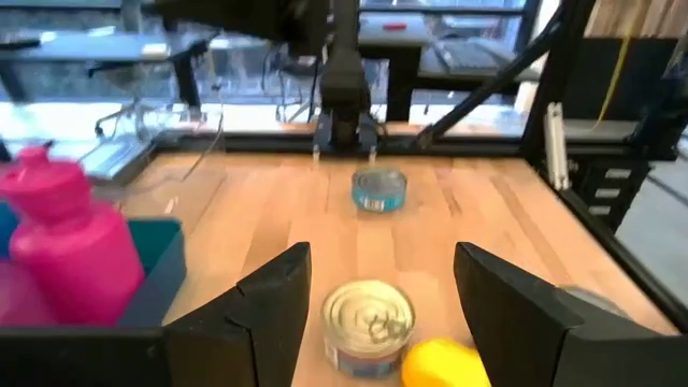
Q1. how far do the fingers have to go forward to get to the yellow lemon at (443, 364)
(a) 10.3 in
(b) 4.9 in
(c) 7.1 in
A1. (b)

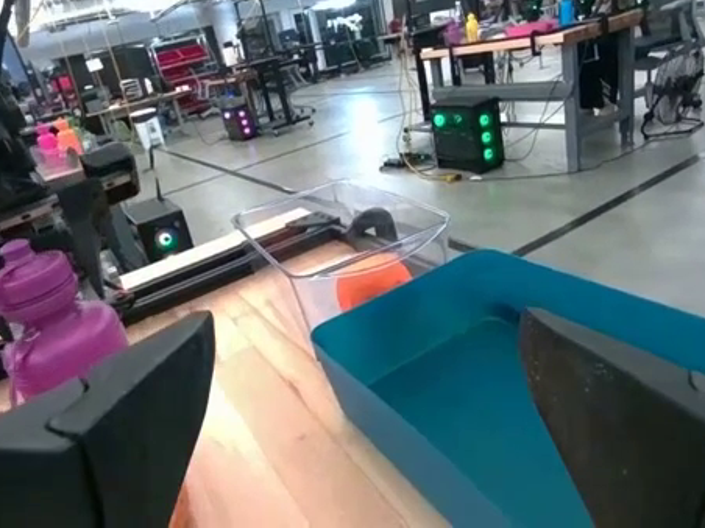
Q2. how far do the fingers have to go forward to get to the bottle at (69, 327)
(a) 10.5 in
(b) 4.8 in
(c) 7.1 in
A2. (c)

